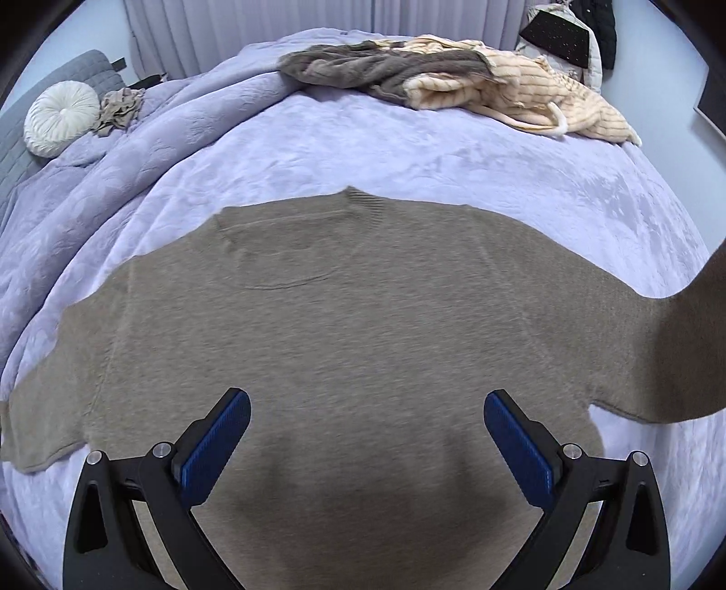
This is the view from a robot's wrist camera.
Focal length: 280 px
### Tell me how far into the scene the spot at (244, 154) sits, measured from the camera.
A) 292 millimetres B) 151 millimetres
A

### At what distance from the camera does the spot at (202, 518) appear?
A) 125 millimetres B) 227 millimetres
A

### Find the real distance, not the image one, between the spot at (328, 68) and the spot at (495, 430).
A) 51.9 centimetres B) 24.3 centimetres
A

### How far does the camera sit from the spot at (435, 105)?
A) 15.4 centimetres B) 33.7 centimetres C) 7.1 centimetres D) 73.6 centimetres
B

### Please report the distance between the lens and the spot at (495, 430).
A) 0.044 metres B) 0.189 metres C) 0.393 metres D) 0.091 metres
D

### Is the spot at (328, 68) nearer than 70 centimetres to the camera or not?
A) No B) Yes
B

